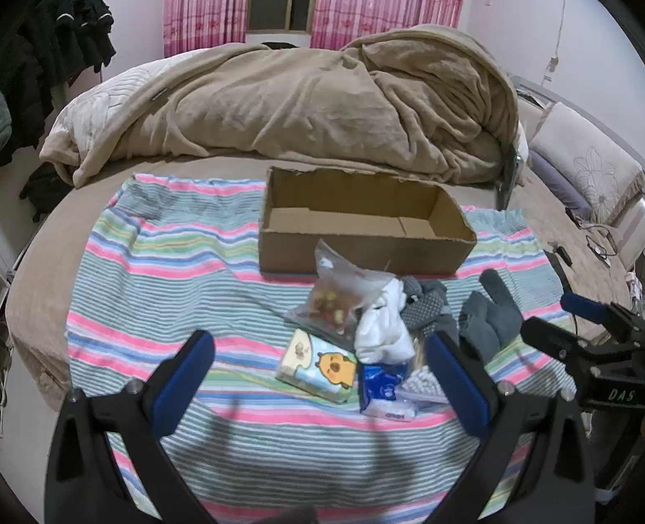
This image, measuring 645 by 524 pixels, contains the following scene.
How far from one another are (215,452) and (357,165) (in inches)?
21.31

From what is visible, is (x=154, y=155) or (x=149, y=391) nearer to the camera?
(x=149, y=391)

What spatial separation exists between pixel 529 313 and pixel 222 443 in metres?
0.428

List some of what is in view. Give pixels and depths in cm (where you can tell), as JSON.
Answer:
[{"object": "clear snack bag", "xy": [337, 293]}, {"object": "bed", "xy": [46, 251]}, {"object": "striped towel", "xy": [154, 276], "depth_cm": 26.4}, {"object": "open cardboard box", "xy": [361, 247], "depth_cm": 25.4}]

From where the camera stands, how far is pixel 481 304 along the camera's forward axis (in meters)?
0.249

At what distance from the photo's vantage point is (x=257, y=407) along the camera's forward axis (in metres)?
0.165

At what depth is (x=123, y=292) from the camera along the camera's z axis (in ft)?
0.765

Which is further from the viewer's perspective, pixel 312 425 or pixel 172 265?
pixel 172 265

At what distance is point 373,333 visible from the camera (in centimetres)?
21.6

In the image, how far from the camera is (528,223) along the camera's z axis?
0.535m

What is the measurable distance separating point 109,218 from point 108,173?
0.989 feet

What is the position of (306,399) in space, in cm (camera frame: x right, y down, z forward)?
(-1.2, 10.8, 18.0)

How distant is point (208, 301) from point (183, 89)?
0.487m

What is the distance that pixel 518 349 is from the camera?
0.736 feet

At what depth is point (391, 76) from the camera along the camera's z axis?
1.559ft

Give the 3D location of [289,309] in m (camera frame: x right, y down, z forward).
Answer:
(-0.033, 0.047, 0.249)

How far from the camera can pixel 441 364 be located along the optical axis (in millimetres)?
92

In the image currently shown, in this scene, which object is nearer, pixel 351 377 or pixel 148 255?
pixel 351 377
